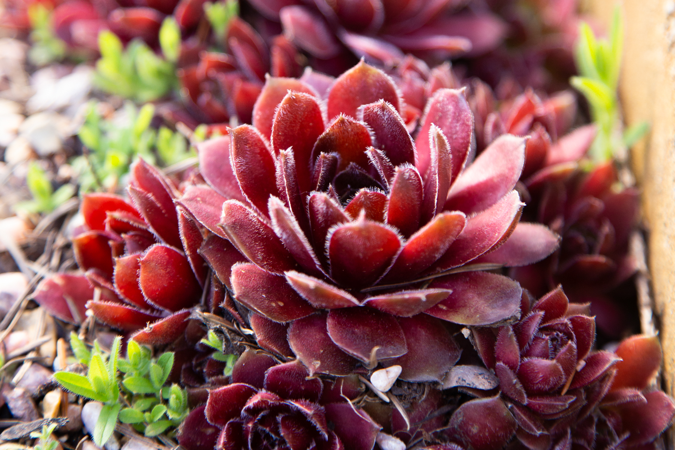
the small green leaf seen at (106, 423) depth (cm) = 16.6
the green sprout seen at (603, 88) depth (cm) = 21.7
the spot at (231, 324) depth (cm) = 17.0
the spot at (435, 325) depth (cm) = 16.6
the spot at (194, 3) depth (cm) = 23.7
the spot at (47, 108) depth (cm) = 25.8
